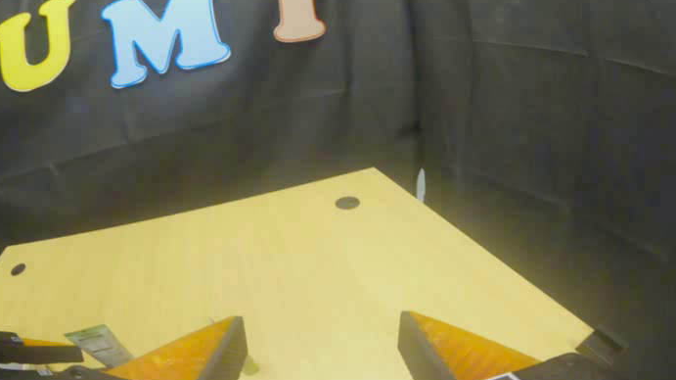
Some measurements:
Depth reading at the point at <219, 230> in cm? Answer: 62.6 centimetres
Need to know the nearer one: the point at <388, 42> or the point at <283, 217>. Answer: the point at <283, 217>
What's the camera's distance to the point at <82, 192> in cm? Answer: 68.6 centimetres
